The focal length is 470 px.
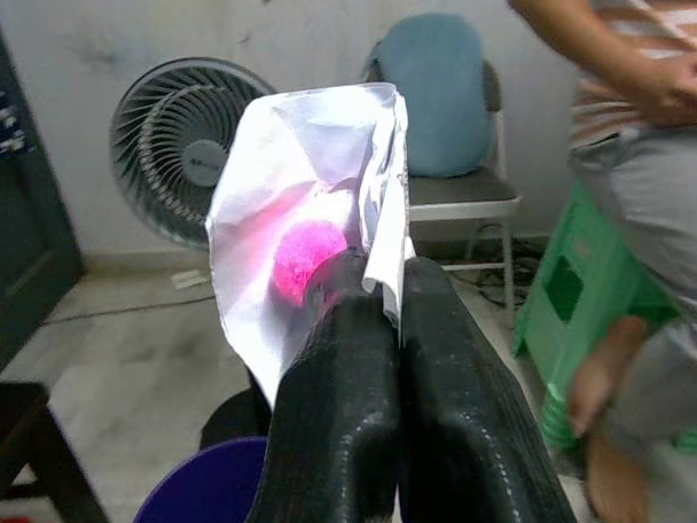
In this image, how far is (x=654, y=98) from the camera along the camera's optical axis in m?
0.671

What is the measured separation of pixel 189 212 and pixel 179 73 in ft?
0.607

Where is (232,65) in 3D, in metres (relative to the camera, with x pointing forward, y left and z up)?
(0.593, 0.150, 0.250)

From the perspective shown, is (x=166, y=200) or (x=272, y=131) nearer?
(x=272, y=131)

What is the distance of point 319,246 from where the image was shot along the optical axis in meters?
0.116

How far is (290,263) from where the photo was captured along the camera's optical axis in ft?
0.384

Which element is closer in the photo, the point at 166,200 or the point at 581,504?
the point at 166,200

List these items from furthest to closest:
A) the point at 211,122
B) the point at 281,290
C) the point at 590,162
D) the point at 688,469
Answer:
1. the point at 688,469
2. the point at 590,162
3. the point at 211,122
4. the point at 281,290

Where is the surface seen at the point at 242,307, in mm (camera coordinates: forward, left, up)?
(118, 27, -12)

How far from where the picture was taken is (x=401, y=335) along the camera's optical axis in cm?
7.0

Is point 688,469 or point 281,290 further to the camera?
point 688,469

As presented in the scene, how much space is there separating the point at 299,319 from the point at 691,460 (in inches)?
48.09

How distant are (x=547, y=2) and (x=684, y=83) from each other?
256 mm

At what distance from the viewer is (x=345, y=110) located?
118 millimetres

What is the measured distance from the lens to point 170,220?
25.75 inches

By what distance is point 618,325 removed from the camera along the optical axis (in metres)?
0.870

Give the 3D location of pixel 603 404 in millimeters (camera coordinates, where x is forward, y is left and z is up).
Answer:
(863, -468, -262)

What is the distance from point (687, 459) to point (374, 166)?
1.222m

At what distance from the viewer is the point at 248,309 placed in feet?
0.388

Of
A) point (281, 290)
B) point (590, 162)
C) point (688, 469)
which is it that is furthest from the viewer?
point (688, 469)

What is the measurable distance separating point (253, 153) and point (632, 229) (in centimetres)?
71.5

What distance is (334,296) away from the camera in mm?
75

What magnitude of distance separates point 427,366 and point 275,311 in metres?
0.061
